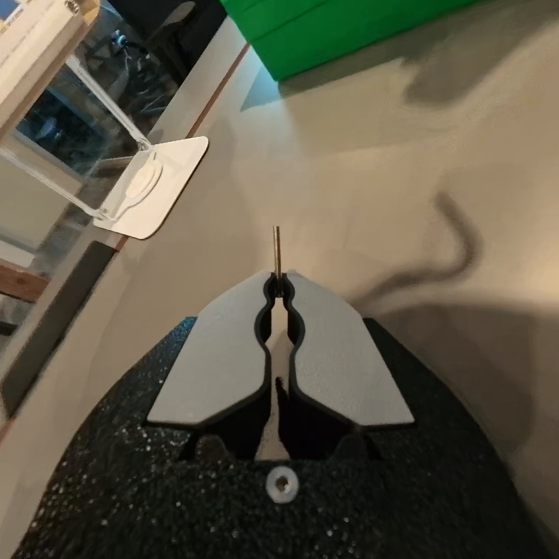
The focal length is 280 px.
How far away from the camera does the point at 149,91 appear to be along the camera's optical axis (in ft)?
9.106

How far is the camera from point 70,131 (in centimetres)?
342.4

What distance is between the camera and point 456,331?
13.8 cm

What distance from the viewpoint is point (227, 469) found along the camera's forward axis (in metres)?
0.050

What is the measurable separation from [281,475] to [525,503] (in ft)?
0.383

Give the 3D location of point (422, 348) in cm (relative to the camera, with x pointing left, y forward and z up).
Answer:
(-7.4, 14.3, -3.7)

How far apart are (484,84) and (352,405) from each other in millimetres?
244

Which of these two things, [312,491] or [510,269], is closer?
[312,491]

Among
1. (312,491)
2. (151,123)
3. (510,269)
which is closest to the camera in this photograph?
(312,491)

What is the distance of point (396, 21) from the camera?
266 millimetres

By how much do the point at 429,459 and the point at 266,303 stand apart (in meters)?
0.066

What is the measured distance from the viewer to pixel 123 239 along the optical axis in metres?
0.399

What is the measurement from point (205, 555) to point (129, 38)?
3473mm

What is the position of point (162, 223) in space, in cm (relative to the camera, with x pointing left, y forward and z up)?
(15.0, 35.6, 6.9)

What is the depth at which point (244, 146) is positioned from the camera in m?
0.333

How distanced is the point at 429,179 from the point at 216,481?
0.669 ft

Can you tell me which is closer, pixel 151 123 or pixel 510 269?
pixel 510 269

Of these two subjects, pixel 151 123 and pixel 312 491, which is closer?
pixel 312 491

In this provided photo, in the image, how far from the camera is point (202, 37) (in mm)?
999

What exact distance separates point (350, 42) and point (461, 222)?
0.809ft

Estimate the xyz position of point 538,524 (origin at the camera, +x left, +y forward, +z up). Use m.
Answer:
(-0.095, 0.097, -0.090)

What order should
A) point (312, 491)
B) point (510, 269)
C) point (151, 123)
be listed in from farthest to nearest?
point (151, 123) → point (510, 269) → point (312, 491)

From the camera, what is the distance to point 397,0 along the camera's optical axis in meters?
0.250
